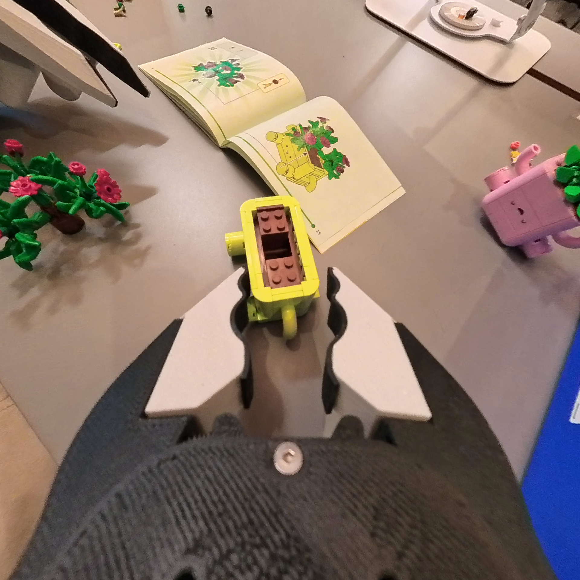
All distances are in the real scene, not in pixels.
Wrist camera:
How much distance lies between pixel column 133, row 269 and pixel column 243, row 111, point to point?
16.5 cm
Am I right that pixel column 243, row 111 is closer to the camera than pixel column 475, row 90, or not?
Yes
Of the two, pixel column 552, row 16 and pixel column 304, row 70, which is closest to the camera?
Pixel column 304, row 70
